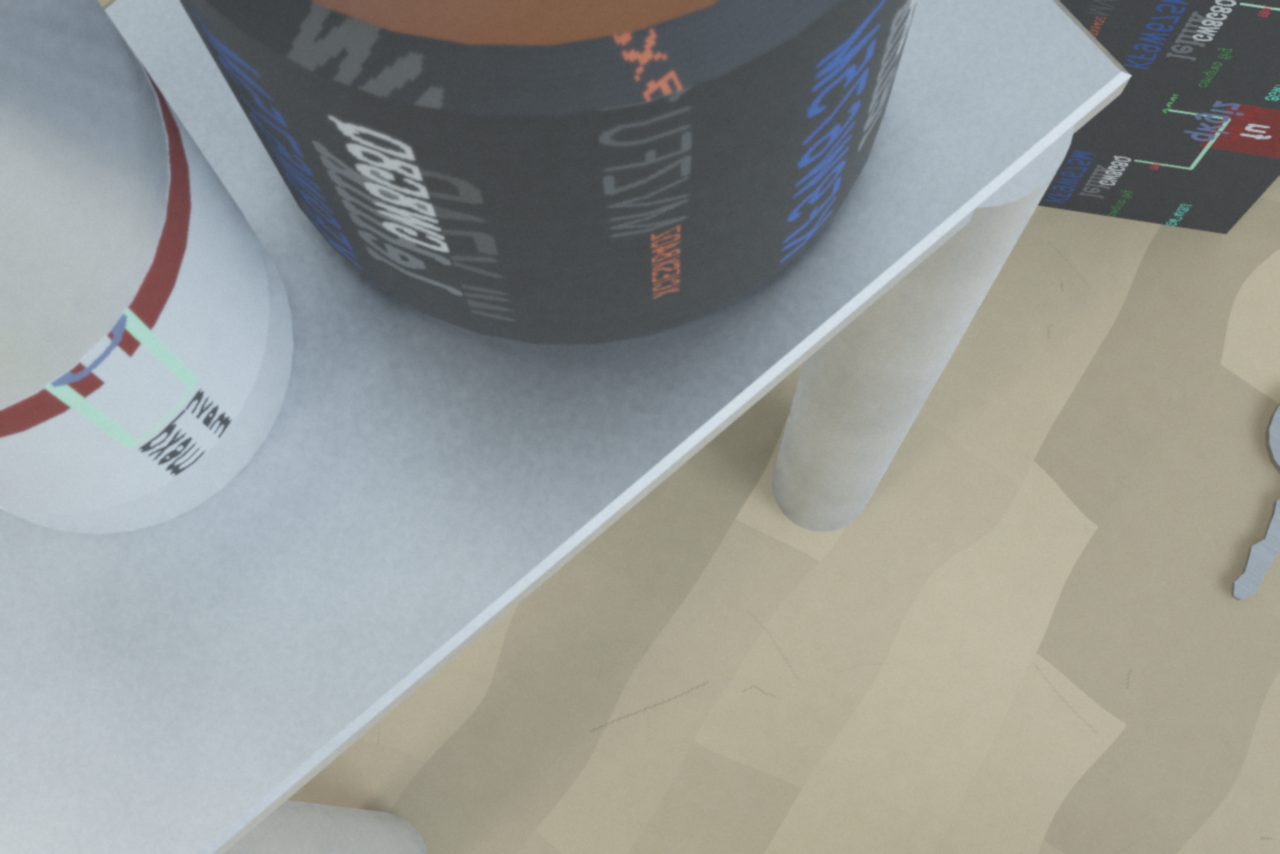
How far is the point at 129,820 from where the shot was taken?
229 millimetres

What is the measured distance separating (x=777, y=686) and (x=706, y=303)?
0.884ft

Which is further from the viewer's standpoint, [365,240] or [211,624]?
[211,624]

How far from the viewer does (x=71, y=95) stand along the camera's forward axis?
0.535ft

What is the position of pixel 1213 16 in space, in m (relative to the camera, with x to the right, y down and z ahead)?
(0.109, -0.078, 0.387)

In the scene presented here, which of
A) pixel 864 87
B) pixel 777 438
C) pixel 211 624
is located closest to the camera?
pixel 864 87

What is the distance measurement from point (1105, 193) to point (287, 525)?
305mm

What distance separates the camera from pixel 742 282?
22.8 cm

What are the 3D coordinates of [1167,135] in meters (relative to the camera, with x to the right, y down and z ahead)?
(0.116, -0.064, 0.449)

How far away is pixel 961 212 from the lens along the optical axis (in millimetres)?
243

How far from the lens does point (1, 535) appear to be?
236 millimetres

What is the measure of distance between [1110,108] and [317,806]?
0.221m

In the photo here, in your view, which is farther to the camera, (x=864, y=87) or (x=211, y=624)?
(x=211, y=624)

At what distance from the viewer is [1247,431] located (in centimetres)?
49.6

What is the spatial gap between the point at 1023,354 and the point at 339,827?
21.9cm

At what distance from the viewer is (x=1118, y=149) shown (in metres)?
0.462

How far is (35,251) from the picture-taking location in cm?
16.2

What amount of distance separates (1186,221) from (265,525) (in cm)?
32.5

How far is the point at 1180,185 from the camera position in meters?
0.478

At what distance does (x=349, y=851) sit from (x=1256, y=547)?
0.783ft

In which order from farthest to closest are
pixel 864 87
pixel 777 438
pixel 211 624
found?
pixel 777 438 > pixel 211 624 > pixel 864 87

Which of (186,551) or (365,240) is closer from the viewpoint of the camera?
(365,240)

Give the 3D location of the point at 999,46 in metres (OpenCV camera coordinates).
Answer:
(0.043, -0.046, 0.246)
